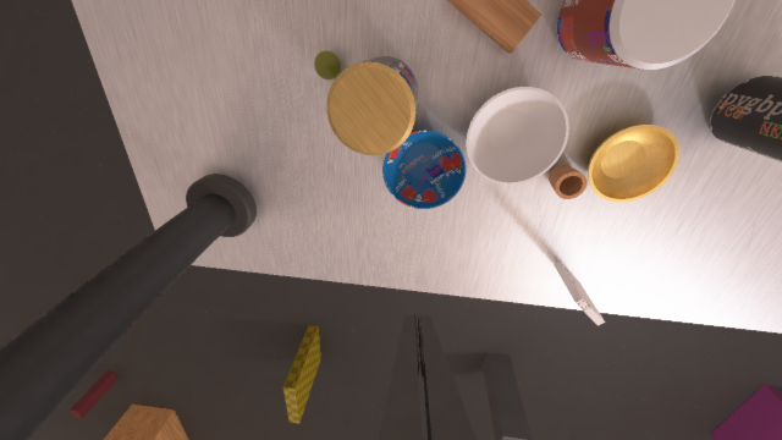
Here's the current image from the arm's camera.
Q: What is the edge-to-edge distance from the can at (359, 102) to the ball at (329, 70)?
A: Approx. 1.4 centimeters.
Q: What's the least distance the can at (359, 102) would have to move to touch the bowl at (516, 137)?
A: Approx. 5.7 centimeters.
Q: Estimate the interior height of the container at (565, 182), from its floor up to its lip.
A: Approx. 2.7 centimeters.
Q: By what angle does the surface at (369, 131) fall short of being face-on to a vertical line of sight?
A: Approx. 0 degrees.
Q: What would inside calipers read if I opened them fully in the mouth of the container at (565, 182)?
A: Approx. 2.4 centimeters.
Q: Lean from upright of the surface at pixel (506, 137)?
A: Approx. 90 degrees.
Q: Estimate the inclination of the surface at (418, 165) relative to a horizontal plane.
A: Approx. 0 degrees.
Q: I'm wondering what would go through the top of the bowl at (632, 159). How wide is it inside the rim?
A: Approx. 8.0 centimeters.
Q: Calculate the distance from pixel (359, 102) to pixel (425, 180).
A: Approx. 16.2 centimeters.
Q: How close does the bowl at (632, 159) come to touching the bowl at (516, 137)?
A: Approx. 4.3 centimeters.
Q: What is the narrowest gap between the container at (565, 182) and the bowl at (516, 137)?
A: Approx. 2.3 centimeters.
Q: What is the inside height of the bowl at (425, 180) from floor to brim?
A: Approx. 3.5 centimeters.
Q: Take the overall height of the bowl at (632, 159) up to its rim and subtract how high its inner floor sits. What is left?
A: Approx. 1.9 centimeters.
